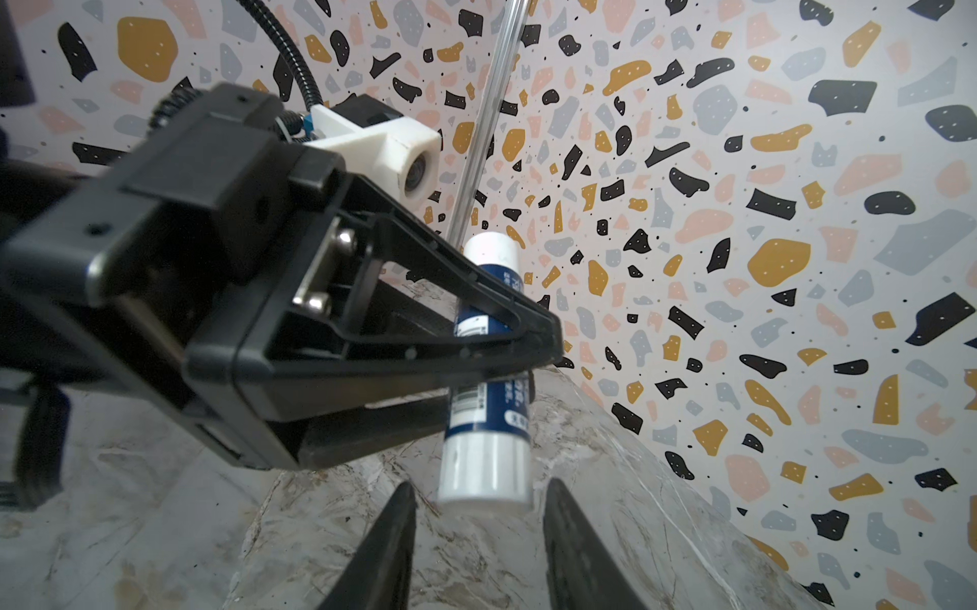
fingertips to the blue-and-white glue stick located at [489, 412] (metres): 0.02
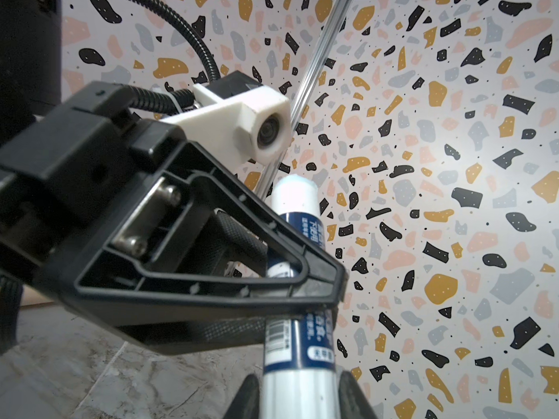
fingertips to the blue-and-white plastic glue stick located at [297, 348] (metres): 0.02
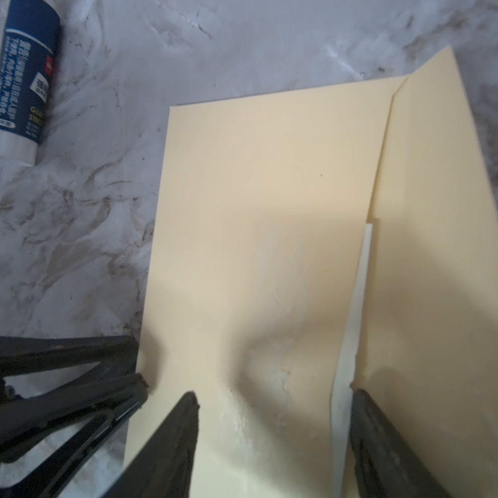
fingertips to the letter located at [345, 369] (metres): 0.03
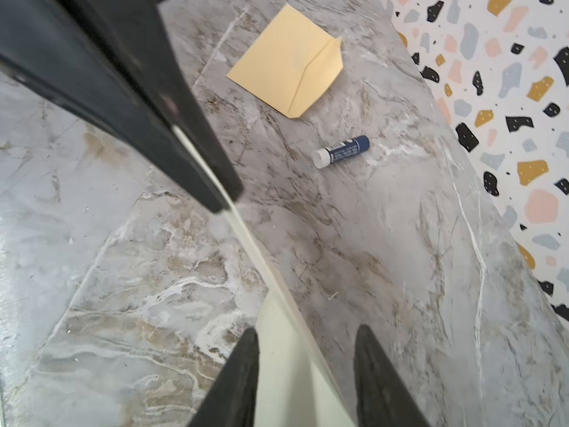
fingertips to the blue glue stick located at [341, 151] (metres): 0.36
